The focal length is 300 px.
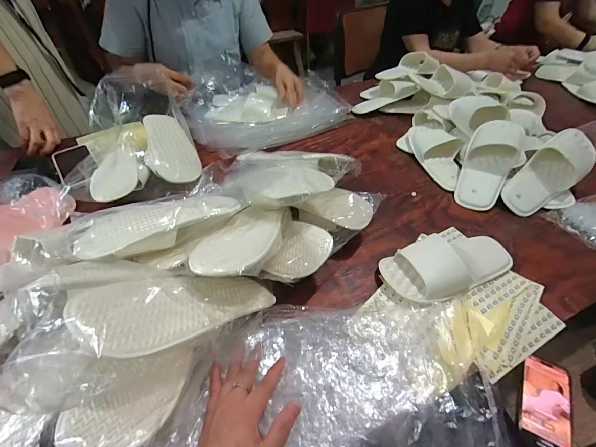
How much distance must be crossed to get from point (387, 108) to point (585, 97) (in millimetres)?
765

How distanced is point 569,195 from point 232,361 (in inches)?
29.03

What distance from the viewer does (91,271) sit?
0.37 metres

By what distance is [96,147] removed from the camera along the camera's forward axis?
0.78 metres

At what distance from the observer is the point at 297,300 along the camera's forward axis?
1.561 ft

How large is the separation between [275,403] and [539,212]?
633 mm

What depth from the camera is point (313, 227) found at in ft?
1.59

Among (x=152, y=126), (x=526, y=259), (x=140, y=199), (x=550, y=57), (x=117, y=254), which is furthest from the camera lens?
(x=550, y=57)

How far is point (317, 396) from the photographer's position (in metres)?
0.38

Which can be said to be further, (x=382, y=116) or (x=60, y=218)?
(x=382, y=116)

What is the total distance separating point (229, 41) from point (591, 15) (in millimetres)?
1951

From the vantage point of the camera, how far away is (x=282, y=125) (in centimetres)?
81.6

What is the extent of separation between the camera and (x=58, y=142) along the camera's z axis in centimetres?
78.3

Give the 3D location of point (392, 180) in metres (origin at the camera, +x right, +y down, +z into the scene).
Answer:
(0.221, -0.100, 0.699)

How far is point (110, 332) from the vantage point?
0.944 feet

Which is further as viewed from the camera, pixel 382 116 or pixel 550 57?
pixel 550 57

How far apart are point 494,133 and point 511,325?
42.4 centimetres

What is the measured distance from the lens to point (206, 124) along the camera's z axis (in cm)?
79.5

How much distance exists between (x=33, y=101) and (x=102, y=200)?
1.320ft

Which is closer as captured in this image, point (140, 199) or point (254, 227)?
point (254, 227)

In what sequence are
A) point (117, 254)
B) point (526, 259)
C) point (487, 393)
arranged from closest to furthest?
point (487, 393)
point (117, 254)
point (526, 259)

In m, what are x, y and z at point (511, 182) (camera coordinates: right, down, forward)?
(0.452, -0.086, 0.635)

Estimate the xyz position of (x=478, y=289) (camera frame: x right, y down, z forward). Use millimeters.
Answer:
(297, 109, 493)
